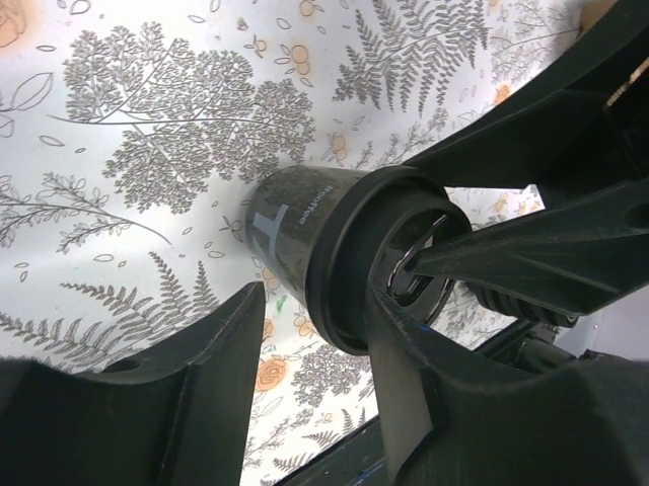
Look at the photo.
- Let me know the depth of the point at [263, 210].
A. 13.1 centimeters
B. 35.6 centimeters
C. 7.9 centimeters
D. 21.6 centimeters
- D.
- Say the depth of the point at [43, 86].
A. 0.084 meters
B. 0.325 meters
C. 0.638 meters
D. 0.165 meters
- D.
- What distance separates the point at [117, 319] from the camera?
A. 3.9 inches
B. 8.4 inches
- B.
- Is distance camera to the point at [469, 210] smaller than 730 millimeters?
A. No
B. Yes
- B.
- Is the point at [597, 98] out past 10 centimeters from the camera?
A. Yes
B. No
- A.
